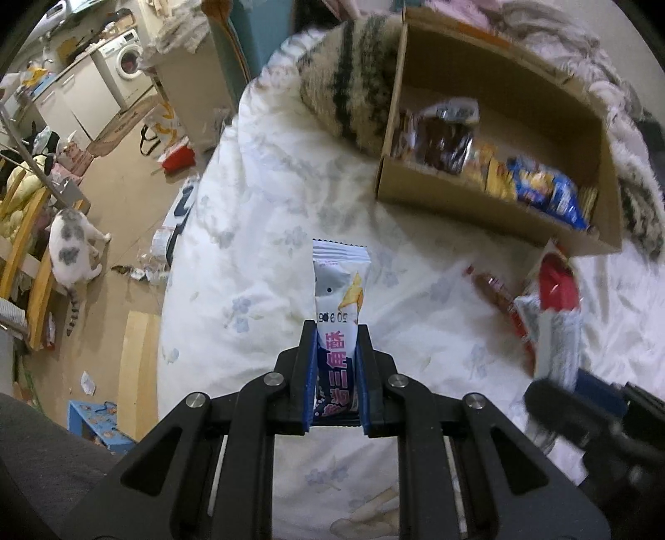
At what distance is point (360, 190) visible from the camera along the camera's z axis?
0.835 feet

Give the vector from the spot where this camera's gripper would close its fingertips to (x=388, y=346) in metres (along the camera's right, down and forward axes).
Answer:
(0.043, 0.028, 0.060)

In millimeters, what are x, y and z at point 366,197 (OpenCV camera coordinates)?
(33, -70, 251)

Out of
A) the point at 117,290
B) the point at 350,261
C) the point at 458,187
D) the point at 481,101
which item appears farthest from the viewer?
the point at 117,290

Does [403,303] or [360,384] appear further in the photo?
[403,303]

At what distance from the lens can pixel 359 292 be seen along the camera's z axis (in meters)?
0.113

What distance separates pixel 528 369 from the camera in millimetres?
174

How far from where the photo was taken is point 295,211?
9.69 inches

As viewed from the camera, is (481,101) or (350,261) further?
(481,101)

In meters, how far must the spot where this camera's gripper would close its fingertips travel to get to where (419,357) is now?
0.096

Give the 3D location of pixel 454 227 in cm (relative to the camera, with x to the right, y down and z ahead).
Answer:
(12.1, -3.9, 23.6)

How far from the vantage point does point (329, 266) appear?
4.47 inches

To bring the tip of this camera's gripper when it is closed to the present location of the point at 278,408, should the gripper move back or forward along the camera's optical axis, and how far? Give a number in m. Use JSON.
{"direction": "back", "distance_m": 0.061}

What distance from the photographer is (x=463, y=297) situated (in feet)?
0.678

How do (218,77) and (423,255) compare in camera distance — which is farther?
(218,77)

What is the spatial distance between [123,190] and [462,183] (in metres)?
1.478

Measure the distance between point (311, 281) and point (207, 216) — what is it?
14.7 cm

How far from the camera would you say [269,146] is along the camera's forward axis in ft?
0.948

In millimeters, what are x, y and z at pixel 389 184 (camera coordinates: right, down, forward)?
(47, -71, 209)

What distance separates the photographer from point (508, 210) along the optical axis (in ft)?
0.568

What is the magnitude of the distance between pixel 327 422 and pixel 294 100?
41.2 cm

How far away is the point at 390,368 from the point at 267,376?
45mm

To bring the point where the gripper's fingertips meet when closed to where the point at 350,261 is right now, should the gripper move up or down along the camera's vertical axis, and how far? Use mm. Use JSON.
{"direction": "up", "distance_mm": 37}

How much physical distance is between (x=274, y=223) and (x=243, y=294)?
7.5 cm

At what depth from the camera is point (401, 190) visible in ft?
0.705

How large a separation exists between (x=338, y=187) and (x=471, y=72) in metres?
0.221

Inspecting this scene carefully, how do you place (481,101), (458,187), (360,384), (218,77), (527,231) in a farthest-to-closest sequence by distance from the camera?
1. (218,77)
2. (481,101)
3. (527,231)
4. (458,187)
5. (360,384)
